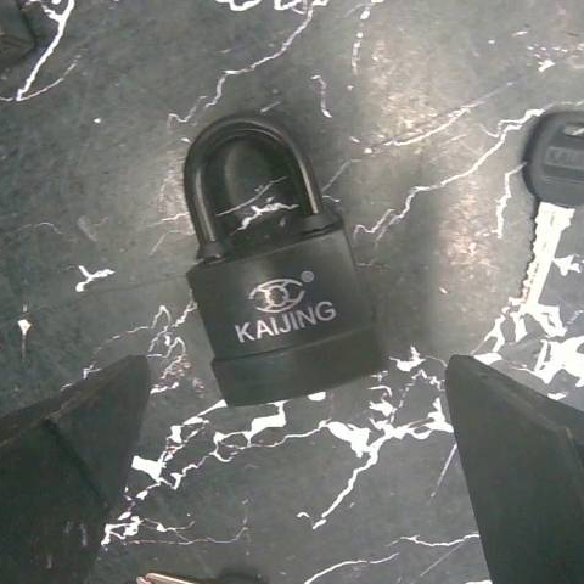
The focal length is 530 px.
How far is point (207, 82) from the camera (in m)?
0.166
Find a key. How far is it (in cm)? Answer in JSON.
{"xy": [573, 149], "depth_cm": 16.5}
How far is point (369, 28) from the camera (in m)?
0.159
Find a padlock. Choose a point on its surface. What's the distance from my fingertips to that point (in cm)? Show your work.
Where the fingertips would meet: at (297, 365), depth ~ 14.9 cm
Padlock: at (286, 315), depth ~ 16.2 cm
Ahead = object depth - fingertip depth = 16.2 - 14.9 = 1.3 cm
Right of the fingertips ~ -0.3 cm
Down from the fingertips ~ -1.3 cm
Total distance = sqrt(ahead**2 + right**2 + down**2) = sqrt(1.3**2 + (-0.3)**2 + (-1.3)**2) = 1.9 cm
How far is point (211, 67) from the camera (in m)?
0.165
